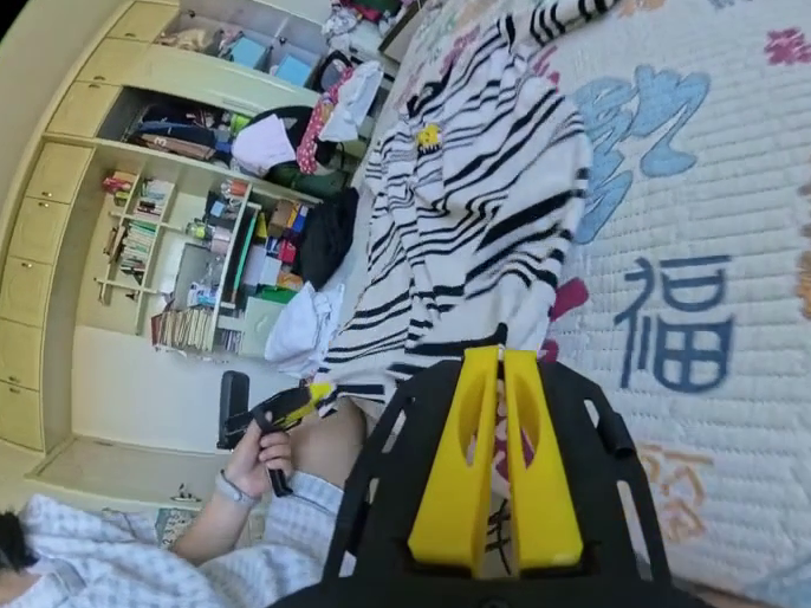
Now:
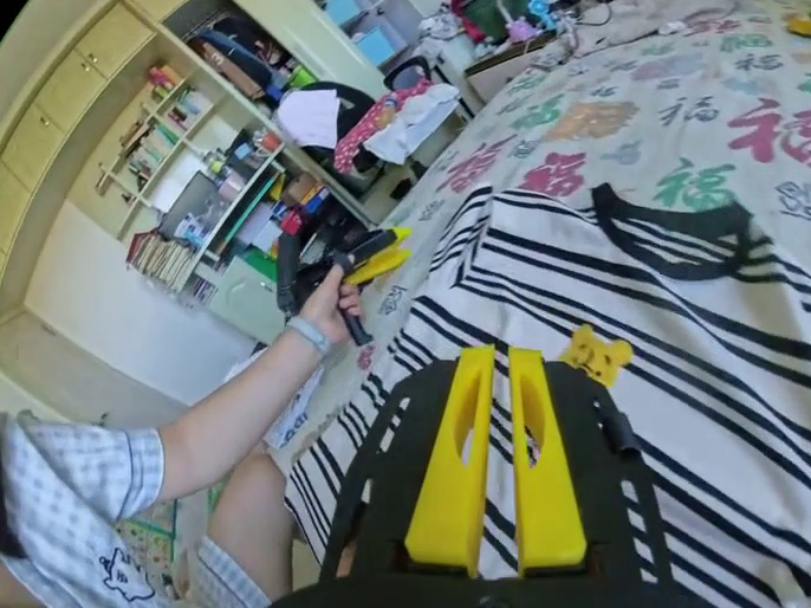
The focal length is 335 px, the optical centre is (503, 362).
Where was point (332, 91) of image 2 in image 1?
[272, 116]
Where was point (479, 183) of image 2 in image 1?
[414, 91]
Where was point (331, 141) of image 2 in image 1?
[290, 153]
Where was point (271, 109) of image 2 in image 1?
[226, 161]
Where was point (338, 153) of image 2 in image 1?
[300, 158]
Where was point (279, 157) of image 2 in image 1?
[252, 198]
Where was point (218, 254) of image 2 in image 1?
[233, 302]
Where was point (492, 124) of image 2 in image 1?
[412, 62]
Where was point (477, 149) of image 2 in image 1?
[407, 81]
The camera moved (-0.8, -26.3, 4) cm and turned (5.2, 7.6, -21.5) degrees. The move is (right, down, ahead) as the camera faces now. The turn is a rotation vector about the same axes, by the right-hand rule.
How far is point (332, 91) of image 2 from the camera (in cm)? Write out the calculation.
Same point in image 1: (272, 116)
Lens distortion: too large to triangulate
Estimated depth ~ 121.6 cm
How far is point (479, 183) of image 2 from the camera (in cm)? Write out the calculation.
Same point in image 1: (414, 91)
Lens distortion: too large to triangulate
Estimated depth ~ 61.4 cm
